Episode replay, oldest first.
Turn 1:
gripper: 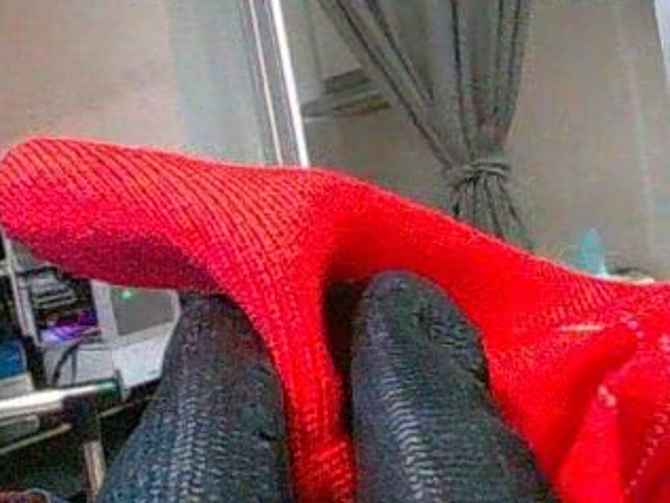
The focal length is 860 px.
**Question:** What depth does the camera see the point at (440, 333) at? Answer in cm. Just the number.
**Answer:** 7.8

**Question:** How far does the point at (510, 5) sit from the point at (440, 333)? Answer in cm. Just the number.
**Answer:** 160.3

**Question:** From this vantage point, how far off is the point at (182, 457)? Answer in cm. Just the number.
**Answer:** 6.2

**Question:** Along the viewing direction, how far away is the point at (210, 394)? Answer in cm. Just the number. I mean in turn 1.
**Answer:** 6.7

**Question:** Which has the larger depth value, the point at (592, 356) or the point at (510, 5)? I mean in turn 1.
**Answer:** point at (510, 5)

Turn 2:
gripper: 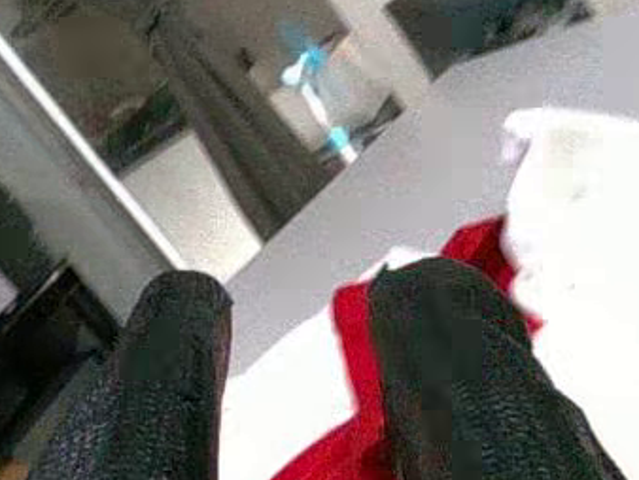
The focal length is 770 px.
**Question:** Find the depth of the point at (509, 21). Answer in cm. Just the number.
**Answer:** 122.9

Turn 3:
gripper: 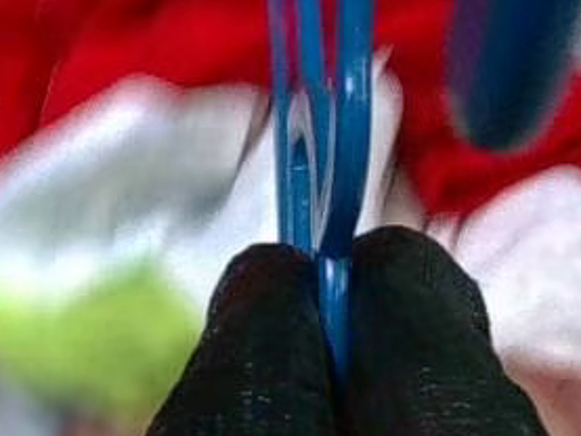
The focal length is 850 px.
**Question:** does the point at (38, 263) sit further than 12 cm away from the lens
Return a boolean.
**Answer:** true

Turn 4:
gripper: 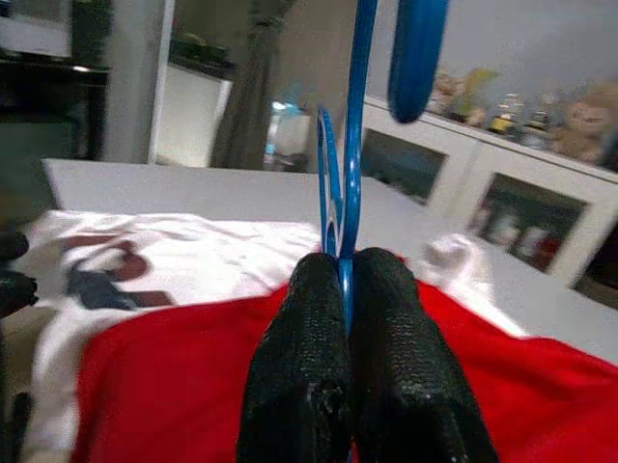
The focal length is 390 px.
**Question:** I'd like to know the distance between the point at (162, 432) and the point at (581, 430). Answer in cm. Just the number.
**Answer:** 20.9

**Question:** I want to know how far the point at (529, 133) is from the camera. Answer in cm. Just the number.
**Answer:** 103.5

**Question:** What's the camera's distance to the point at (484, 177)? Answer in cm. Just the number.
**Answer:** 107.3

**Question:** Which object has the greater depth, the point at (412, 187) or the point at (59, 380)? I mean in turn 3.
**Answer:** point at (412, 187)

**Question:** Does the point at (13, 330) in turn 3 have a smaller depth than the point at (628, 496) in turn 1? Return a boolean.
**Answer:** false

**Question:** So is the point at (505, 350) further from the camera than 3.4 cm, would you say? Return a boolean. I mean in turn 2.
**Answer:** true

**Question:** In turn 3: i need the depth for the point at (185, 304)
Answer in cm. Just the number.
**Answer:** 23.5

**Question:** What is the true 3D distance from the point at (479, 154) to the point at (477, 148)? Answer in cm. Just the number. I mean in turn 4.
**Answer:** 1.9

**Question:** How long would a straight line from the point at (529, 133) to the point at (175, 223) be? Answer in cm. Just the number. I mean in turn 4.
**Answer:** 97.6

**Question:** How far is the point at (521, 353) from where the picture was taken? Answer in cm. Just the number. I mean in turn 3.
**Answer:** 24.5

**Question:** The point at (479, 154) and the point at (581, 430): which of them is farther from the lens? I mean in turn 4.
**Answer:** point at (479, 154)

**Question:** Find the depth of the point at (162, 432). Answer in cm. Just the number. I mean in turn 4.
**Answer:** 21.4

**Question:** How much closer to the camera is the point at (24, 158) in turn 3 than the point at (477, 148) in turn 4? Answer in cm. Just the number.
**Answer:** 78.8

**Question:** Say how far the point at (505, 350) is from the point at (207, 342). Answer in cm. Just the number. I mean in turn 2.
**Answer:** 3.1

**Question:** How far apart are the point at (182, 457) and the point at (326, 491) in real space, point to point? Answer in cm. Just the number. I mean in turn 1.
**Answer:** 1.6

